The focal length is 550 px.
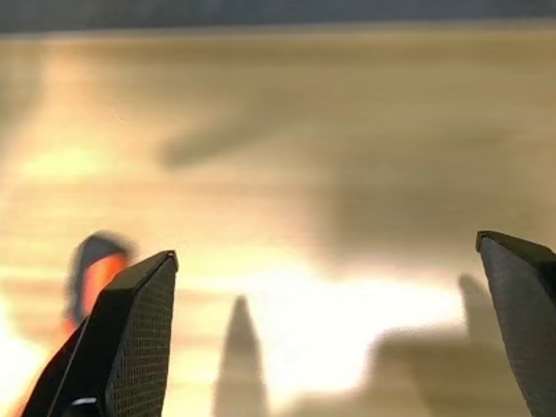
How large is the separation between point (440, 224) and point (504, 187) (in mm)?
29

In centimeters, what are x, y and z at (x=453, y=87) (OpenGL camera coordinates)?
(7.1, 4.9, -21.8)

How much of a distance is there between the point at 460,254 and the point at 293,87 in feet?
0.313

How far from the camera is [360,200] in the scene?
21.1cm

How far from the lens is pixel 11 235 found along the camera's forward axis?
22.6 cm

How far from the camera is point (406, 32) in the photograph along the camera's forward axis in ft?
0.741

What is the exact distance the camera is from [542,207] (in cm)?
20.4

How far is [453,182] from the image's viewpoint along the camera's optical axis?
208 mm

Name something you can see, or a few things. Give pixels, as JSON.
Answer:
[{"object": "pliers", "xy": [93, 279]}]

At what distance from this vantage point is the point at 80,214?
22.5cm

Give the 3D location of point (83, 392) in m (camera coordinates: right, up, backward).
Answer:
(-0.029, -0.028, -0.082)

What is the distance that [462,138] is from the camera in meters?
0.213

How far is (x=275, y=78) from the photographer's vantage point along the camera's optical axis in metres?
0.230

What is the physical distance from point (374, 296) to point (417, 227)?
0.031m

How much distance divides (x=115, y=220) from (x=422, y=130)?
5.05 inches
